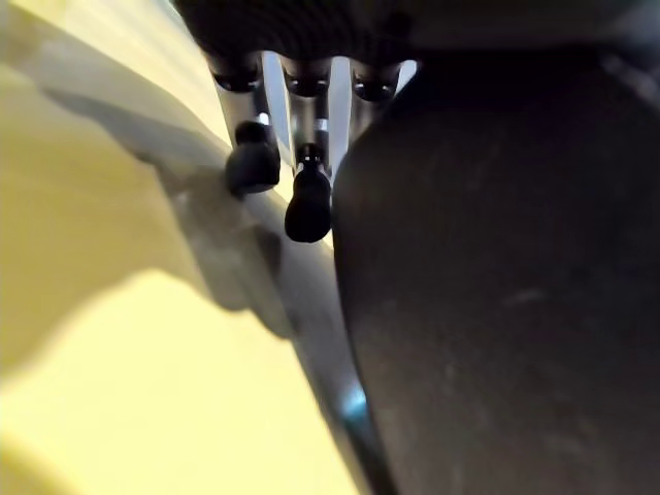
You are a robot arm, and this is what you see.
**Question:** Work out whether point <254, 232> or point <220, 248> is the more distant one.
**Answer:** point <254, 232>

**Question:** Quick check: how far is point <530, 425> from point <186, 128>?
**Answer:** 111 mm

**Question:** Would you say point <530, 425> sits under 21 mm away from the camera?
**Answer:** no

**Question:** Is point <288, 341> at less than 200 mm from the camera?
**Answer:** yes

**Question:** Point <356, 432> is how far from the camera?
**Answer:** 83 mm

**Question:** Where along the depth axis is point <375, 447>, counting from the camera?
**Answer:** 91 mm

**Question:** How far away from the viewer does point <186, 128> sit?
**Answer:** 99 mm

